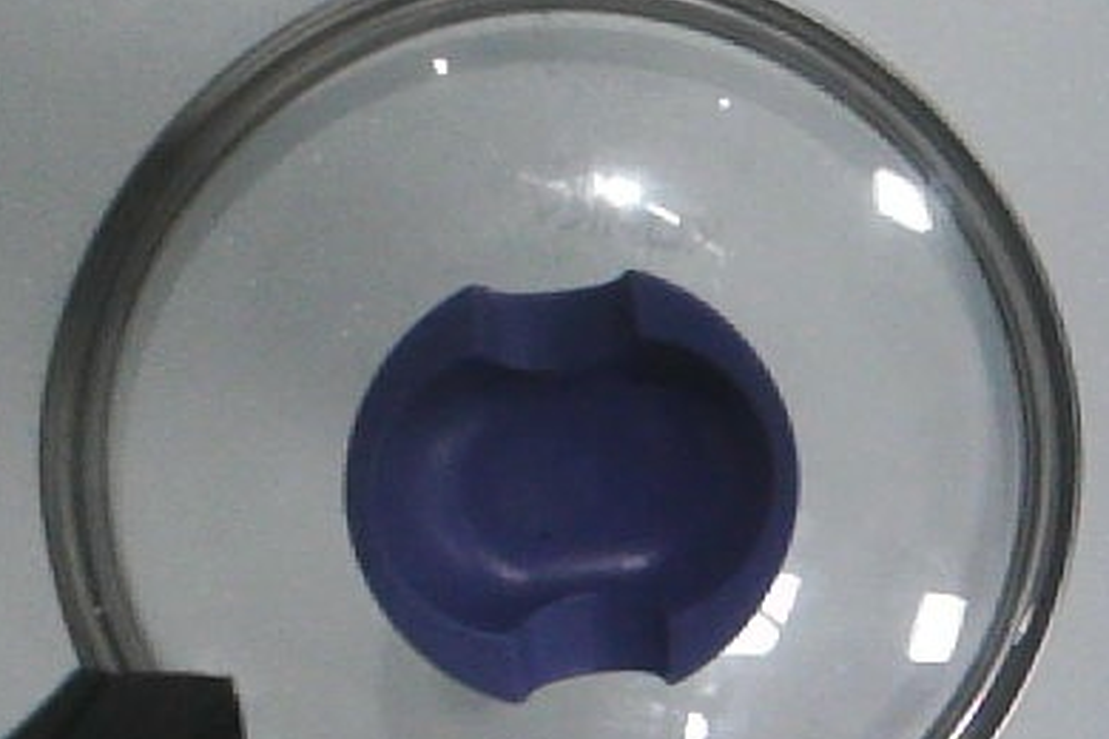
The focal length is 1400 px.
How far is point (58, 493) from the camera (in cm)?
22.7
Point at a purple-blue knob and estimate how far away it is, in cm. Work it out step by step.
Pixel: (578, 487)
Edges: (349, 507), (796, 467)
Span in pixels = √((796 − 349)² + (507 − 467)²) = 449 px
Physical span ≈ 5.8 cm
Distance = focal length × physical span ÷ span in pixels = 1400 × 5.8 ÷ 449 = 18.1 cm
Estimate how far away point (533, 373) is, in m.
0.187
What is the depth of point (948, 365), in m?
0.243
